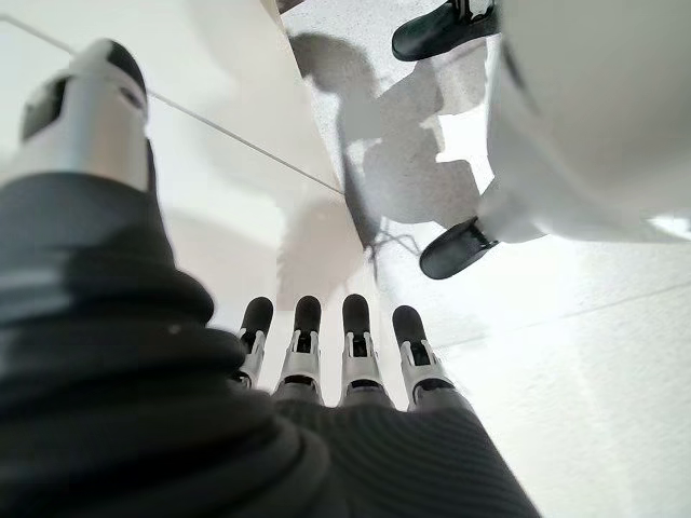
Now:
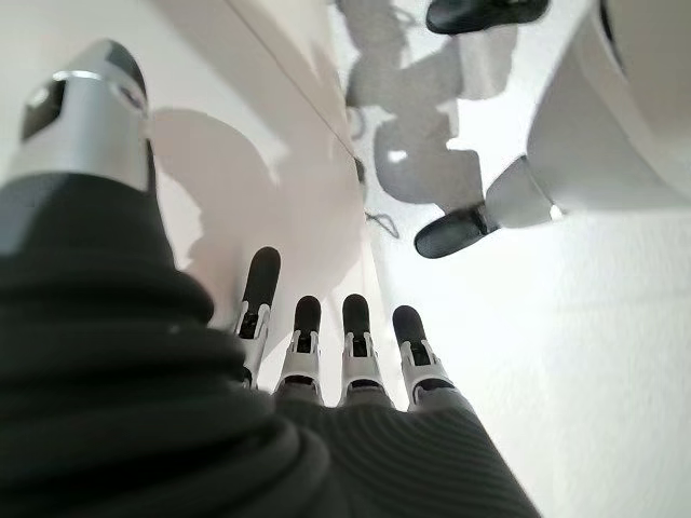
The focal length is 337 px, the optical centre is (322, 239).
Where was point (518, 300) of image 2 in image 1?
[539, 307]
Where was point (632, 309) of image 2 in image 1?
[661, 299]
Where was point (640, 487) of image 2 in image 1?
out of view
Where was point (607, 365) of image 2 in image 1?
[647, 362]
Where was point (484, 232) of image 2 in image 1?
[487, 245]
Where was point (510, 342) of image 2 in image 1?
[539, 353]
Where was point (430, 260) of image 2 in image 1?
[437, 281]
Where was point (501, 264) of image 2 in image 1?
[513, 273]
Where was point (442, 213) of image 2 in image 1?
[442, 230]
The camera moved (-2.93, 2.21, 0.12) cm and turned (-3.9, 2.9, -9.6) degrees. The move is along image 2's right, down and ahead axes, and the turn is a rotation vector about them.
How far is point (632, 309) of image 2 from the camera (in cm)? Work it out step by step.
Match in image 1: (661, 299)
Lens distortion: too large to triangulate
Depth ≈ 53.1 cm
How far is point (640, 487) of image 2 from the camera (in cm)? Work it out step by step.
Match in image 1: out of view, so can't triangulate
Depth ≈ 52.3 cm
